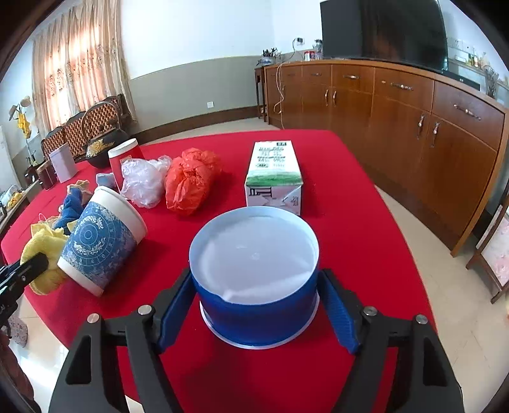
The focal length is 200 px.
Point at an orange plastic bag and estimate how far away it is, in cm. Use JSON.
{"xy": [191, 175], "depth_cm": 20.0}
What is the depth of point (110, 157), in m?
0.221
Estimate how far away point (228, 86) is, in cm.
214.7
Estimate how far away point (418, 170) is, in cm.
70.3
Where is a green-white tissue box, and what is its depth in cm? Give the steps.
Position in the image: (274, 182)
Opposite edges: (247, 174), (302, 178)
Span in pixels = √((302 − 247)² + (178 − 174)²) = 55 px
Actual span ≈ 5.2 cm
Distance = focal length × actual span ÷ span in pixels = 200 × 5.2 ÷ 55 = 18.9 cm
